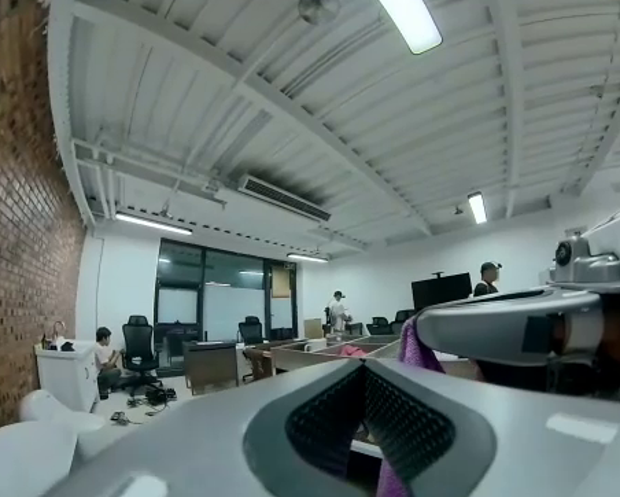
[request] Please tell me the depth of the spot at <294, 412> as seen from the camera. Measure in centimeters.
[reply] 6.4 cm
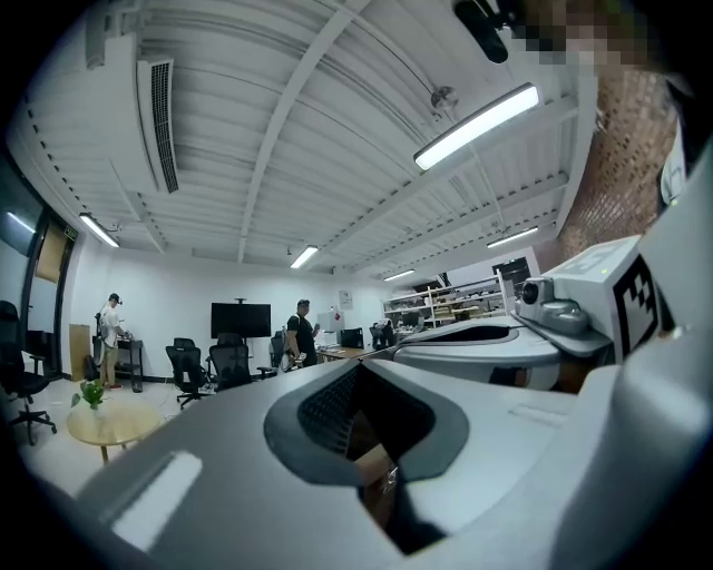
[request] Please tell me the depth of the spot at <423, 387> as seen from the camera. Measure in centimeters.
[reply] 6.8 cm
